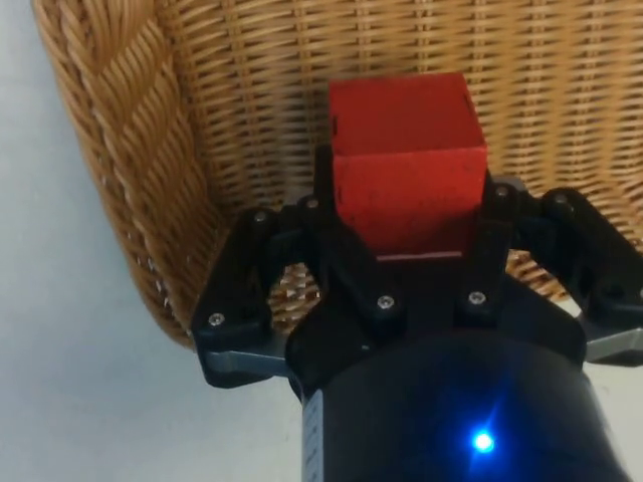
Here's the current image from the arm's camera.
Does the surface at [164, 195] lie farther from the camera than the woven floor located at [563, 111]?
No.
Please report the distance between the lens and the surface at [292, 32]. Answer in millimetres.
248
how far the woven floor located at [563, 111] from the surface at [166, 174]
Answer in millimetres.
182
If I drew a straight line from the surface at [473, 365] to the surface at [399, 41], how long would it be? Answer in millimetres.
177
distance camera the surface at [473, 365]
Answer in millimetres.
115
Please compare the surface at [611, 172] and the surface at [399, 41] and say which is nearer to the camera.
surface at [399, 41]
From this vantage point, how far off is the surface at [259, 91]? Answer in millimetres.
262
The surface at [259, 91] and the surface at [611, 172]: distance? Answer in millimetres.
181
